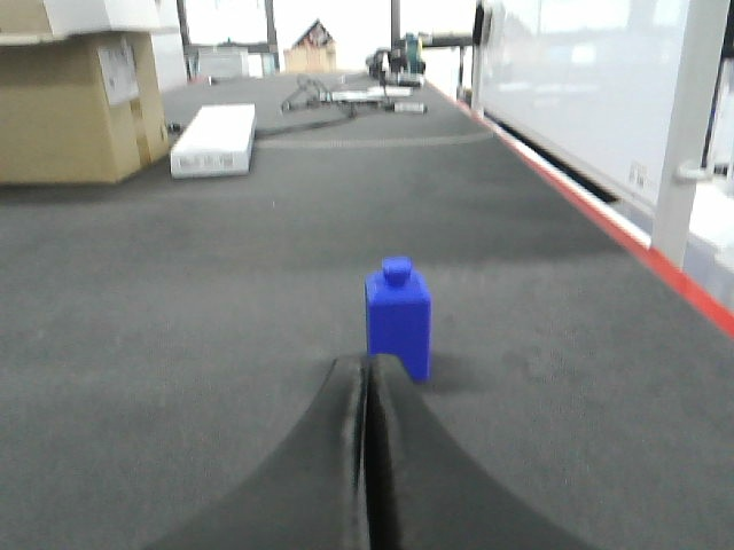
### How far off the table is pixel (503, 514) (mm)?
206 millimeters

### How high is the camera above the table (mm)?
263 millimeters

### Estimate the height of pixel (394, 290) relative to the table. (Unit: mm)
76 millimeters

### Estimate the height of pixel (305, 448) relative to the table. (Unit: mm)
203 millimeters

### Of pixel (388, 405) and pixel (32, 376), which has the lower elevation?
pixel (32, 376)

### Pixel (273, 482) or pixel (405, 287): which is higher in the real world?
pixel (273, 482)

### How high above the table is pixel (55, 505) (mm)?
0 millimeters

